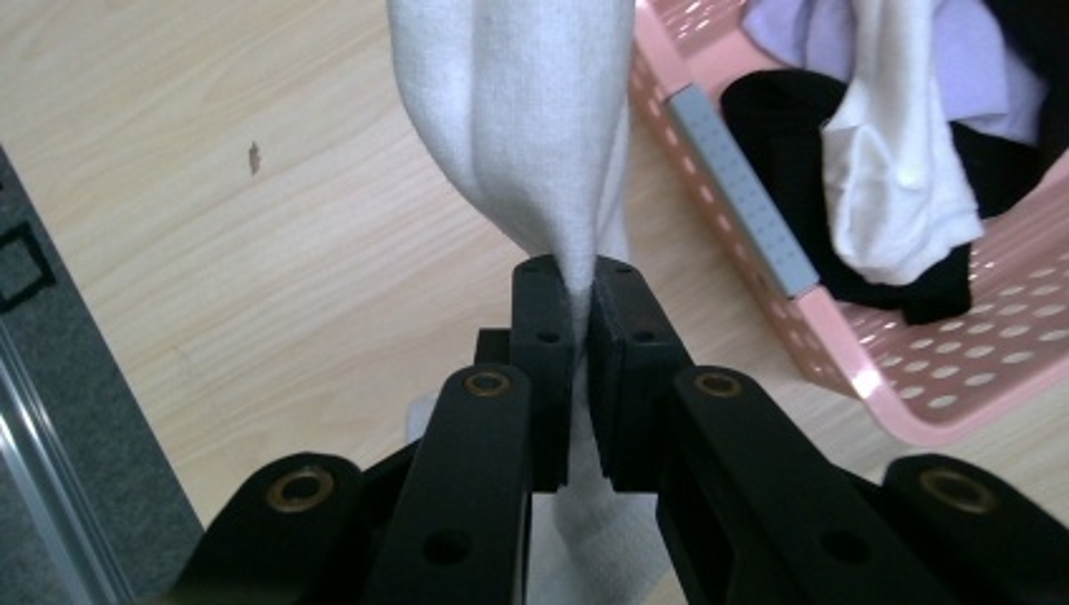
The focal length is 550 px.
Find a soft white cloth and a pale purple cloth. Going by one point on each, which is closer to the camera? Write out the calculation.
Soft white cloth: pixel (901, 197), depth: about 21.4 cm
Pale purple cloth: pixel (803, 31), depth: about 25.2 cm
Comparison: 21.4 < 25.2
Closer: soft white cloth
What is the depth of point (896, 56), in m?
0.217
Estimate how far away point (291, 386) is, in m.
0.268
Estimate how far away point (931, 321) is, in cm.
24.6
